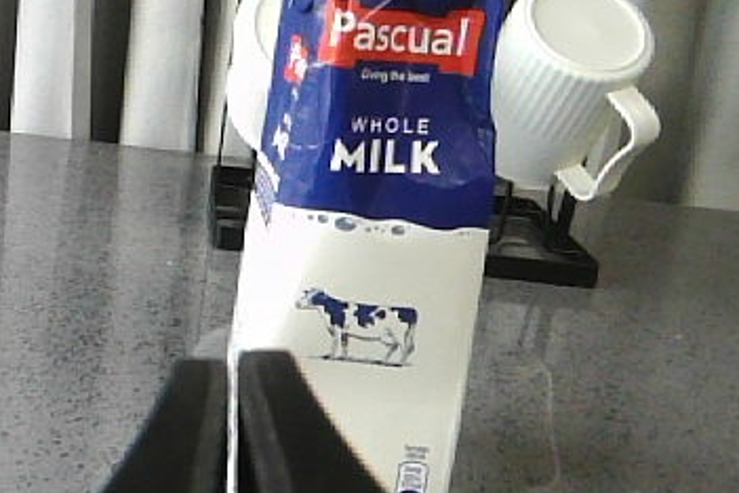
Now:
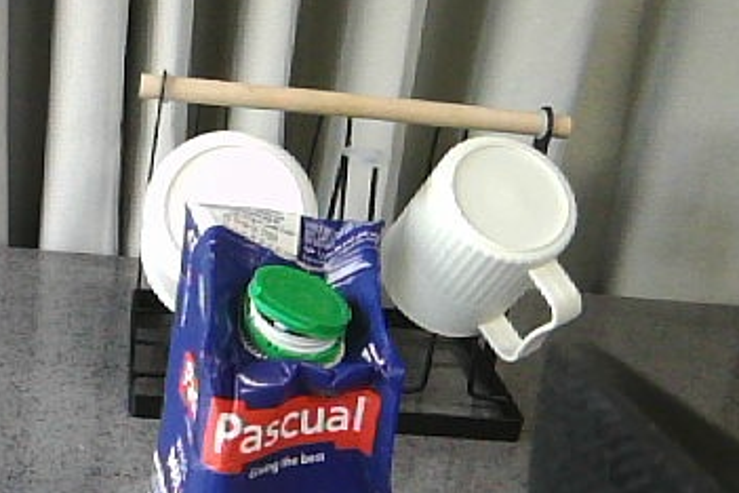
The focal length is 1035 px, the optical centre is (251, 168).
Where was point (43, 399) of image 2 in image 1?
[130, 232]
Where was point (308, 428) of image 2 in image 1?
[415, 46]
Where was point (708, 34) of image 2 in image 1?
out of view
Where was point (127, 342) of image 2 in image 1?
[207, 204]
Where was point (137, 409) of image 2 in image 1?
[222, 241]
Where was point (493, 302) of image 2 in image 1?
[571, 134]
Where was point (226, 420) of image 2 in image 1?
[341, 15]
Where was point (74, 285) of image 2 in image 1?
[155, 167]
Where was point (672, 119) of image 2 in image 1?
out of view
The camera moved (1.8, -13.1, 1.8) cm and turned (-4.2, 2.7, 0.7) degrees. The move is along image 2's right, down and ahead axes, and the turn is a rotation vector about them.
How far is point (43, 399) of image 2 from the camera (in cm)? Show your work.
In image 1: (130, 232)
Lens distortion: small
With the camera's turn undone = (130, 232) rotated by (4.2, -2.7, -0.7) degrees = (81, 158)
Shift in y = 158 - 399 = -241 px
Pixels from centre = 158 - 168 = -10 px
Depth = (focal length * move down - pixels from centre * move ahead) / shift = (1035 * (-13.1) - (-10) * 1.8) / (-241) = (-13558.5 - (-18)) / (-241) = -13540.5 / (-241) = 56.2 cm
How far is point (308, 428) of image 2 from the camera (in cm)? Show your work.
In image 1: (415, 46)
Lens distortion: small
With the camera's turn undone = (415, 46) rotated by (4.2, -2.7, -0.7) degrees = (365, -32)
Shift in y = -32 - 428 = -460 px
Pixels from centre = -32 - 168 = -200 px
Depth = (focal length * move down - pixels from centre * move ahead) / shift = (1035 * (-13.1) - (-200) * 1.8) / (-460) = (-13558.5 - (-360)) / (-460) = -13198.5 / (-460) = 28.7 cm
